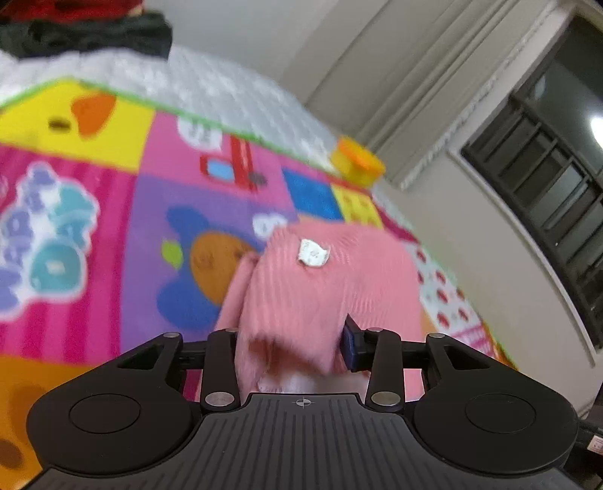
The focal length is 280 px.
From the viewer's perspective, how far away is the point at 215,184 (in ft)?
0.982

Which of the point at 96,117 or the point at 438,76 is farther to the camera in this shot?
the point at 438,76

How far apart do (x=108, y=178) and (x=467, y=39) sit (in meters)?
1.761

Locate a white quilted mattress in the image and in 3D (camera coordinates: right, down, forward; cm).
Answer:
(226, 94), at (-17.2, -35.2, 56.0)

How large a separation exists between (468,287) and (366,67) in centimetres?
128.3

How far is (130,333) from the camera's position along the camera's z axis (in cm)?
14.7

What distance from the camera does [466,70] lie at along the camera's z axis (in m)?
1.093

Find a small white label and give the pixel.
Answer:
(312, 254)

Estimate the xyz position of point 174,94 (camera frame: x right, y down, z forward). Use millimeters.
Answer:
(-232, -282, 423)

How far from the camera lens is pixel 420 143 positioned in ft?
4.387

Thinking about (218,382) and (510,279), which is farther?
(510,279)

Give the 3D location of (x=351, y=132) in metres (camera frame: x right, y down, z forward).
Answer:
(0.302, -0.703, 1.590)

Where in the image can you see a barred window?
[546, 189]

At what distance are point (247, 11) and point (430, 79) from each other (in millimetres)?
1025

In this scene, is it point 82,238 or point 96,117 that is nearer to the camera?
point 82,238

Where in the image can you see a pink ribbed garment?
(320,287)

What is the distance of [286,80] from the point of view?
111.1 centimetres

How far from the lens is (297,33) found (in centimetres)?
94.6

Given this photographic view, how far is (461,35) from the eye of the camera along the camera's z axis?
1058 millimetres

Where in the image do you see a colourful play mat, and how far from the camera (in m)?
(75, 226), 0.164 m

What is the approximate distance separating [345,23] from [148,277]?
1323mm

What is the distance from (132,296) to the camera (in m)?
0.164
